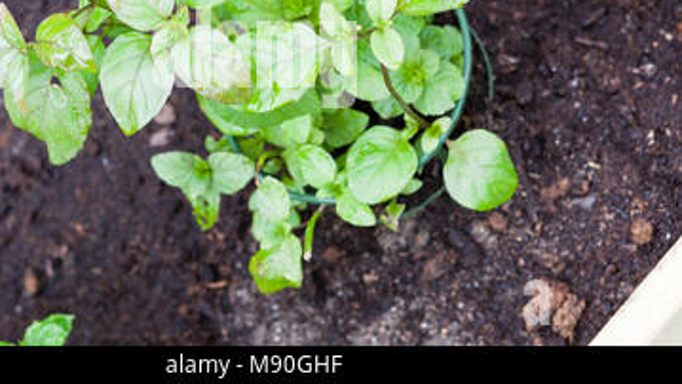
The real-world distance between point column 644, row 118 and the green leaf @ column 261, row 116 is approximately 0.284 metres.
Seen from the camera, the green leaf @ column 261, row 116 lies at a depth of 0.654 metres.
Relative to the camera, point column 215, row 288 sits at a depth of 0.895 metres.
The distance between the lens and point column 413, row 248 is 0.841 metres.
